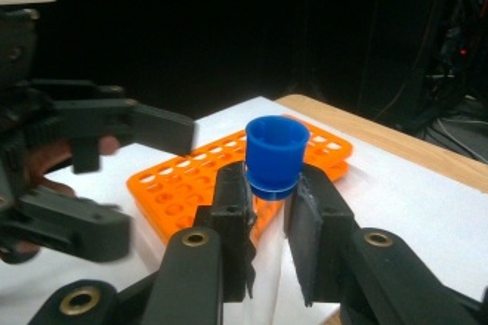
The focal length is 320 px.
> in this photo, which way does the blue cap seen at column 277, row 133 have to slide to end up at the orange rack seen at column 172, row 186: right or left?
left
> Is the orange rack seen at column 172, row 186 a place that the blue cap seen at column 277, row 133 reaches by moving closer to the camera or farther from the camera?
farther
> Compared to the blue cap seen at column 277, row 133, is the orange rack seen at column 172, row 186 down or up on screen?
down
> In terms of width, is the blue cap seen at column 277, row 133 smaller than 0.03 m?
yes
